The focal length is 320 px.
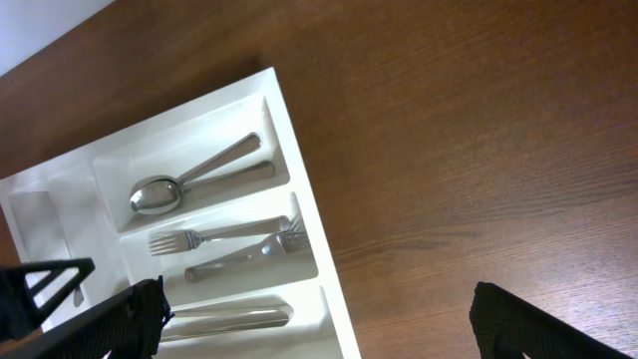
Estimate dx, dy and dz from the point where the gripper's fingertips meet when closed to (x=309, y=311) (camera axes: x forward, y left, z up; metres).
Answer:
(0.296, 0.008, -0.126)

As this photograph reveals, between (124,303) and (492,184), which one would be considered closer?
(124,303)

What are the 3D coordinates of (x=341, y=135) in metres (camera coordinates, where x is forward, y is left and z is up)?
(0.363, -0.028, 0.048)

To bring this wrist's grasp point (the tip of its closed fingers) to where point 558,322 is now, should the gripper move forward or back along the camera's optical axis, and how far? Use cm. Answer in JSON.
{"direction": "back", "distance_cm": 2.6}

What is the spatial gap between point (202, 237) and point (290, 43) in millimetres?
263

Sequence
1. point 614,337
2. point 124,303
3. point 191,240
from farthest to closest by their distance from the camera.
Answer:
point 191,240, point 614,337, point 124,303

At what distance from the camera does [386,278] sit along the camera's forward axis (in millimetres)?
365

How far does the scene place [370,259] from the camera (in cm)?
36.8

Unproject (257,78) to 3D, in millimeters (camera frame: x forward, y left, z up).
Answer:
(326, 59, 101)

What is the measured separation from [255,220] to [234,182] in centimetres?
5.3

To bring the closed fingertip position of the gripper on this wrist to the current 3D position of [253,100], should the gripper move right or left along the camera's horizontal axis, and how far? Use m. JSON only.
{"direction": "left", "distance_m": 0.066}

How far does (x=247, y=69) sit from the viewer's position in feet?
1.260

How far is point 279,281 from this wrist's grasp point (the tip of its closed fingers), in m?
0.274

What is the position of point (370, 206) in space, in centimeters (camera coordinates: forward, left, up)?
(36.2, -6.1, -3.2)

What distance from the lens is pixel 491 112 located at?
0.321 metres

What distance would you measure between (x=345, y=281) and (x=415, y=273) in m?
0.080

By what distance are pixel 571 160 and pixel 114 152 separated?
19.46 inches

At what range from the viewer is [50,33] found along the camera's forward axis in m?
0.440

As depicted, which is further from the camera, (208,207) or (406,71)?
(208,207)

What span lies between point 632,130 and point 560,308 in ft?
0.599

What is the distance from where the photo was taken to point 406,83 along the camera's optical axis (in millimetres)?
340

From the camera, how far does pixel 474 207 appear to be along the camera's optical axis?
334 mm

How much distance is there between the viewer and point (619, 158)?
0.298 meters

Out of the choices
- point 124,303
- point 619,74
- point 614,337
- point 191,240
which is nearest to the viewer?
point 124,303

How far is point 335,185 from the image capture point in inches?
14.57

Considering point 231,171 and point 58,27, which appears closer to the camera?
point 231,171

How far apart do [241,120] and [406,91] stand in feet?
0.613
